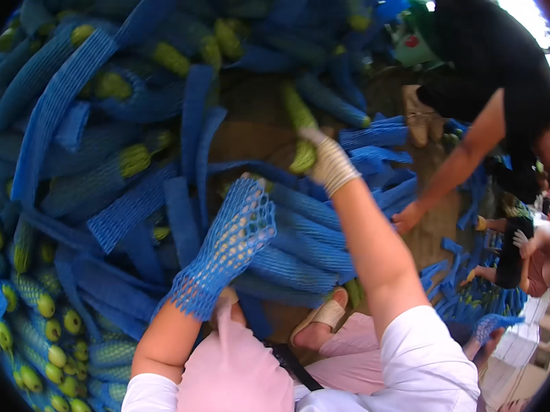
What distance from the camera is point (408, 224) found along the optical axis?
57.0cm

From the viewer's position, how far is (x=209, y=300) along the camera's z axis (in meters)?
0.27

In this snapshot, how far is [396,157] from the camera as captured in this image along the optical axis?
55.4 cm

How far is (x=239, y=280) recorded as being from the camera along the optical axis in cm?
44.2

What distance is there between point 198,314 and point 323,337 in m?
0.40

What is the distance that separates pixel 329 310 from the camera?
0.55 m

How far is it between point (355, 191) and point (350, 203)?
0.83 inches

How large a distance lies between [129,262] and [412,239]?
0.89m

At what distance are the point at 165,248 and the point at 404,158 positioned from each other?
701mm

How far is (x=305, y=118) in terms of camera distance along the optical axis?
1.258 feet

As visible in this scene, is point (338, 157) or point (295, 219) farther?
point (295, 219)

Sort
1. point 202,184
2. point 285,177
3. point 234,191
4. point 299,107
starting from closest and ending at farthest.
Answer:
point 234,191, point 202,184, point 299,107, point 285,177

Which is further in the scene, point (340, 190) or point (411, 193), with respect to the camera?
point (411, 193)

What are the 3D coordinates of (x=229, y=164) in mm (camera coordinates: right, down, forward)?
(-98, -89, 441)

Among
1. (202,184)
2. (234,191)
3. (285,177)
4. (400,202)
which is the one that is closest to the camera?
(234,191)

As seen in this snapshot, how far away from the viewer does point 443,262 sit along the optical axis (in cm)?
74.6

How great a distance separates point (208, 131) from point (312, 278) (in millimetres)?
353

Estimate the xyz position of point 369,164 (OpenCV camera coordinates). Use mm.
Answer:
(245, -106, 505)

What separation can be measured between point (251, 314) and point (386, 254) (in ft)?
1.26

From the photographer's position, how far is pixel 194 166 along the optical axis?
382 mm

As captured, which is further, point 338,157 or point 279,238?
point 279,238

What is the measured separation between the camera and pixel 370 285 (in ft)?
0.94

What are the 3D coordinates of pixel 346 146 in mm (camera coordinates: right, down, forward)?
(195, -162, 538)
